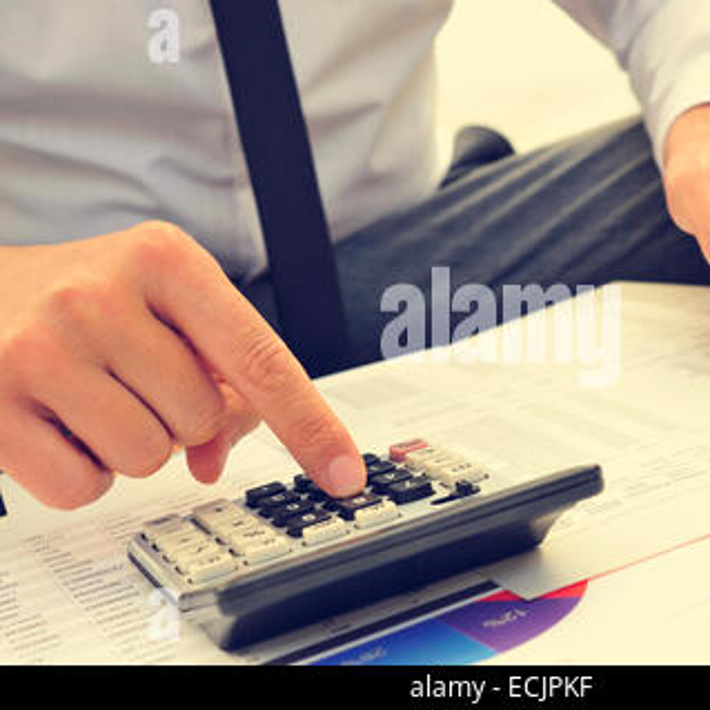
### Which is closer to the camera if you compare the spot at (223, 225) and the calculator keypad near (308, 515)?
The calculator keypad near (308, 515)

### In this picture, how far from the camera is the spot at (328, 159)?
Approximately 89.5 cm

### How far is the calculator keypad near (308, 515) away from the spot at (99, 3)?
Approximately 35.9 cm

